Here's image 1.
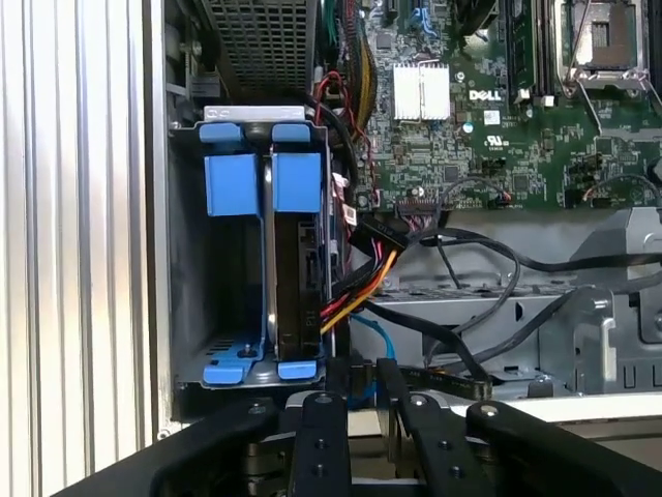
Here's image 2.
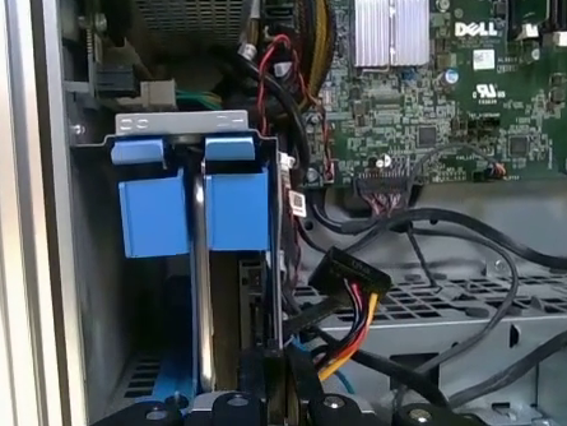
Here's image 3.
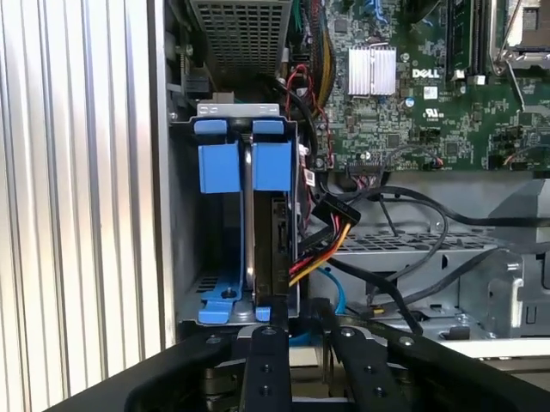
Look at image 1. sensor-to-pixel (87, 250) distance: 33 centimeters
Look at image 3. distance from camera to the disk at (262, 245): 20 centimeters
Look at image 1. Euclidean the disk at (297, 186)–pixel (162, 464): 12 centimeters
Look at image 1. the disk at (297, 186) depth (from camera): 18 centimeters
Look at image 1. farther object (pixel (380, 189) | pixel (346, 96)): pixel (380, 189)
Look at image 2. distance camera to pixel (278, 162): 18 centimeters
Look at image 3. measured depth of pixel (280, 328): 12 centimeters
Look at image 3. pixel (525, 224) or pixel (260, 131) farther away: pixel (525, 224)
